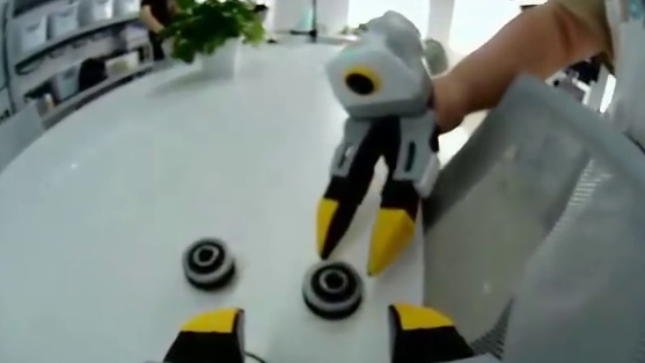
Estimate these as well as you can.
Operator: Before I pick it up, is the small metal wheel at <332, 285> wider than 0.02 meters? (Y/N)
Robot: Y.
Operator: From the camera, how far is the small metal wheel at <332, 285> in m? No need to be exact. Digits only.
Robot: 0.16
